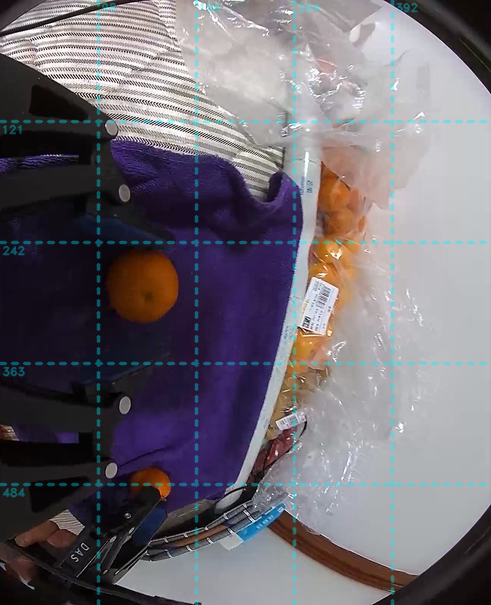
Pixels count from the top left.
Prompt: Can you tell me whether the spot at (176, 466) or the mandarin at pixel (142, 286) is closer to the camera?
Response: the mandarin at pixel (142, 286)

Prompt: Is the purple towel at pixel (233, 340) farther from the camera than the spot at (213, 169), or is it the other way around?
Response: the purple towel at pixel (233, 340)

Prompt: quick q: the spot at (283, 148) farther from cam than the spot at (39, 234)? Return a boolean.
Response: true

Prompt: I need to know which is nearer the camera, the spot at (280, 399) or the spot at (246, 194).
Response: the spot at (246, 194)

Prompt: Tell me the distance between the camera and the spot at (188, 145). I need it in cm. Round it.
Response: approximately 14 cm

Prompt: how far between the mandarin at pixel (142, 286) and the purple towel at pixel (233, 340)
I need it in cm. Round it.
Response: approximately 12 cm

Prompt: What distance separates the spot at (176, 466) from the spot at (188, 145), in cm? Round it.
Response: approximately 30 cm

